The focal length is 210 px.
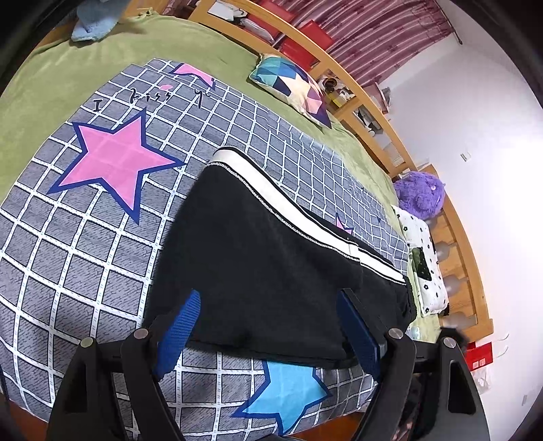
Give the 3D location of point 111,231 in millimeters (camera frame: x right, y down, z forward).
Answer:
(-156, -5, 166)

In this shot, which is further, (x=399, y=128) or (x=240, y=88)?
(x=399, y=128)

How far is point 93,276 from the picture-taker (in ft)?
0.46

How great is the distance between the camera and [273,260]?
0.850 ft

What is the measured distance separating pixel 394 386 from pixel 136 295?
200 millimetres

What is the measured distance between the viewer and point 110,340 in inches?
4.97

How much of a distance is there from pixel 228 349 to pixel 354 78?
2706 mm

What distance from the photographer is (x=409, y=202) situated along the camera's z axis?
3.820 feet

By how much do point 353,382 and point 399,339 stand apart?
33.9 cm

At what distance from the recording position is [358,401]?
280mm

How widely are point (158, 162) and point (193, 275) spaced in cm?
15.5

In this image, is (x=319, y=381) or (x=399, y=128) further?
(x=399, y=128)

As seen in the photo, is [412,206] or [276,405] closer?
[276,405]

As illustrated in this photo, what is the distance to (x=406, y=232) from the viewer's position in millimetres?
981

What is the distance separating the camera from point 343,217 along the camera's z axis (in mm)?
495

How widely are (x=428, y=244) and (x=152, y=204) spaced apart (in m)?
1.42

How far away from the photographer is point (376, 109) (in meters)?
0.89

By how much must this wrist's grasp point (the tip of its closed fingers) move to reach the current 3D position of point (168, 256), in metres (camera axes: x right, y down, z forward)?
(-0.100, -0.014, 0.064)

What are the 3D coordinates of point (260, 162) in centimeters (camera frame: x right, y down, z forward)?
(-1.4, -13.1, 35.7)

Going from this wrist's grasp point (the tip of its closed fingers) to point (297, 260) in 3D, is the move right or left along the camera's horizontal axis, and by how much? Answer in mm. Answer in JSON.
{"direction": "right", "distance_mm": 41}

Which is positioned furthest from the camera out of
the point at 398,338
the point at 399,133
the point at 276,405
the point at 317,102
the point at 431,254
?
the point at 399,133

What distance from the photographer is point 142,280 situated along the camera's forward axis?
17.1cm

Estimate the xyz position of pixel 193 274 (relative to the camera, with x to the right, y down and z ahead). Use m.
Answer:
(-0.075, 0.039, 0.201)

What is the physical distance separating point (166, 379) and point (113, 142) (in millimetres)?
282

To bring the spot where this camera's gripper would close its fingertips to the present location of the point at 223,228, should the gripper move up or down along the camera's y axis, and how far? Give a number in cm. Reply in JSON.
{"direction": "up", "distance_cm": 4.4}

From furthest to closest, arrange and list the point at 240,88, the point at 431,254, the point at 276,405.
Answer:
the point at 431,254, the point at 240,88, the point at 276,405

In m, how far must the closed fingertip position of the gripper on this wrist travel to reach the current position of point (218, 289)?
0.10
